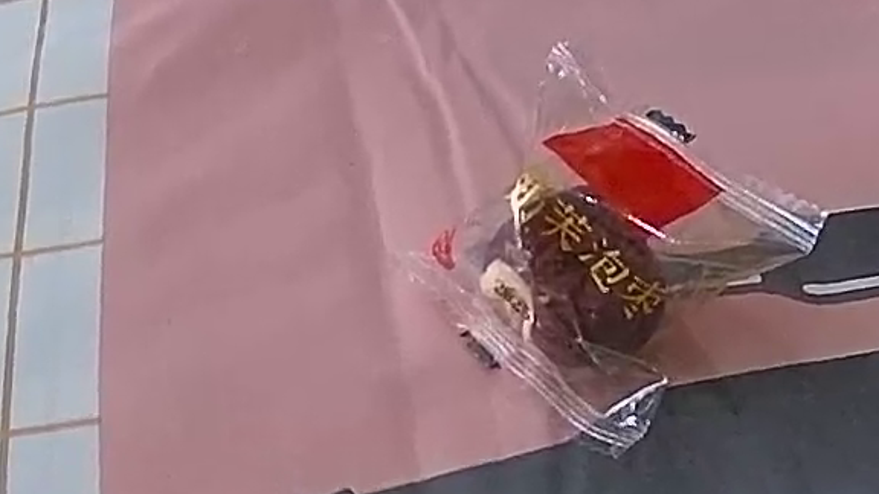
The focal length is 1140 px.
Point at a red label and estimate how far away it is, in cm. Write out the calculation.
Pixel: (635, 171)
Endpoints: (580, 129), (691, 214)
Size in the image = √((691 - 580)² + (214 - 129)²) = 140 px
Physical size ≈ 2.5 cm
Depth = focal length × physical size / size in the image = 1140 × 2.5 / 140 = 20.4 cm
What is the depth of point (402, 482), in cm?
20.9
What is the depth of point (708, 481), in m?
0.212
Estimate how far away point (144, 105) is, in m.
0.270
